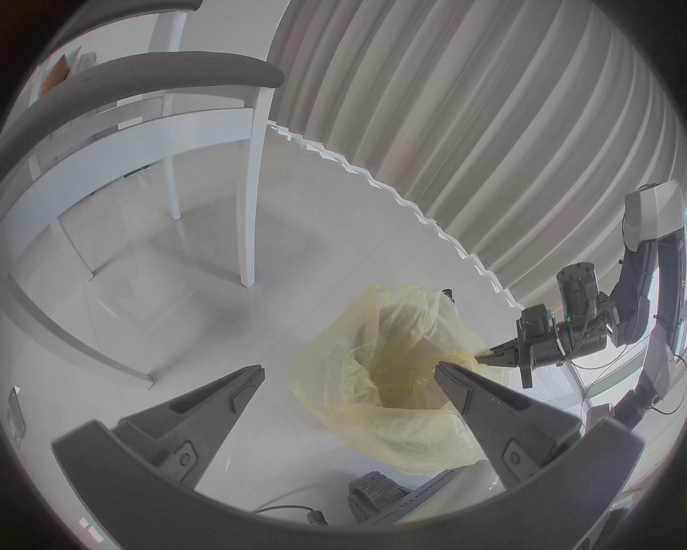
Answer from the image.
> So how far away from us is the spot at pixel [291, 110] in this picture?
120.7 cm
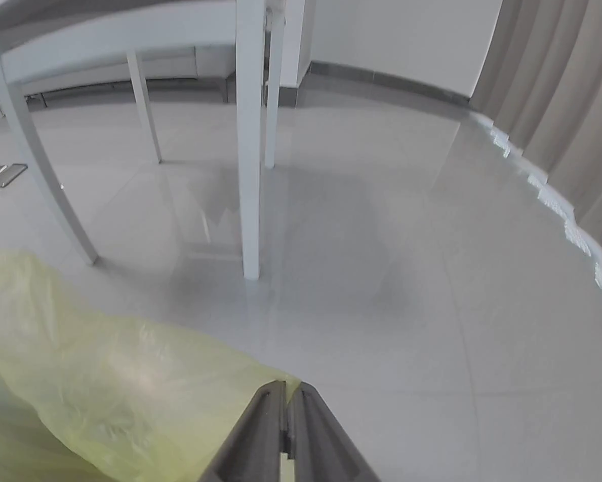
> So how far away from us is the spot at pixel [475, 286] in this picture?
49.9 cm
